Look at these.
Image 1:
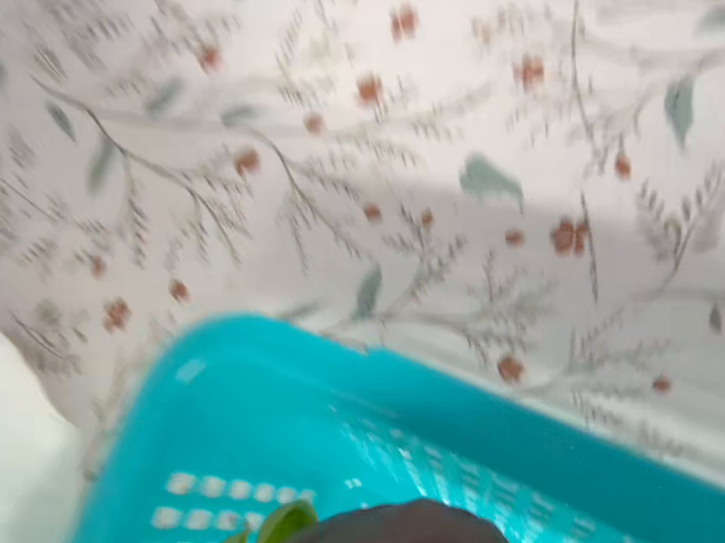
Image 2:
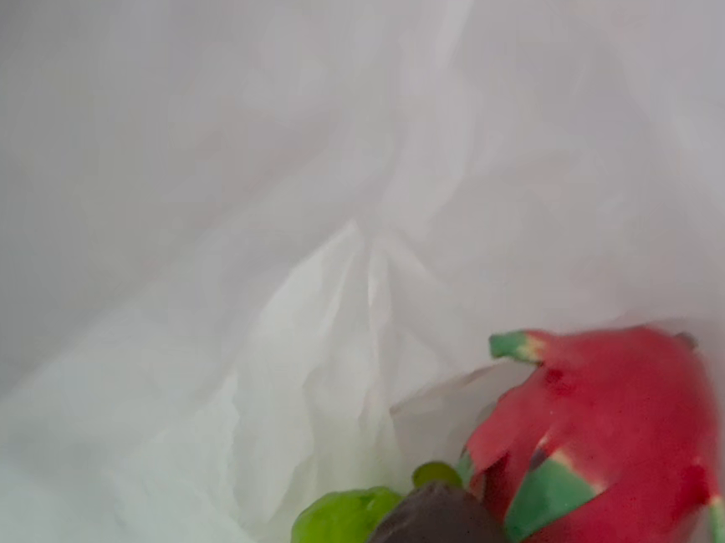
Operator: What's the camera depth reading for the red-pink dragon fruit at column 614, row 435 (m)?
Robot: about 0.198 m
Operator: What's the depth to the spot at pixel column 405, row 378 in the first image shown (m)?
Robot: about 0.142 m
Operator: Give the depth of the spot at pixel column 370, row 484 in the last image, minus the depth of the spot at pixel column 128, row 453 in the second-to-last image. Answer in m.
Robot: 0.117 m
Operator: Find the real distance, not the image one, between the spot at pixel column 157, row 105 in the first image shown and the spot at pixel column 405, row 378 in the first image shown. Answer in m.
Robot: about 0.267 m
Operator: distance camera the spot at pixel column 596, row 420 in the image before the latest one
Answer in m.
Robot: about 0.220 m
